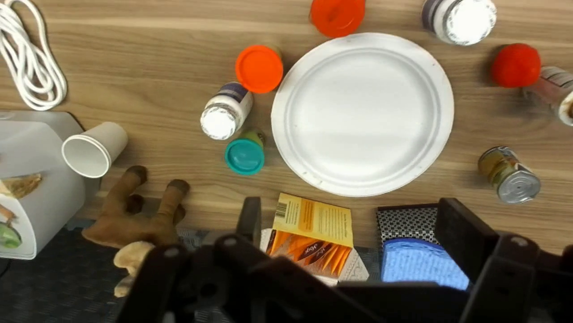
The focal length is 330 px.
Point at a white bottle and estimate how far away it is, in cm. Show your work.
Pixel: (227, 108)
Opposite edges: (212, 98), (241, 125)
Size in pixels = √((241 − 212)² + (125 − 98)²) = 40 px
Physical size ≈ 4.4 cm
Depth = focal length × physical size / size in pixels = 330 × 4.4 / 40 = 36.3 cm
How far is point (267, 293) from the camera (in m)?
0.089
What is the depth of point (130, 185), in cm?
47.6
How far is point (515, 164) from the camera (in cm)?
37.9
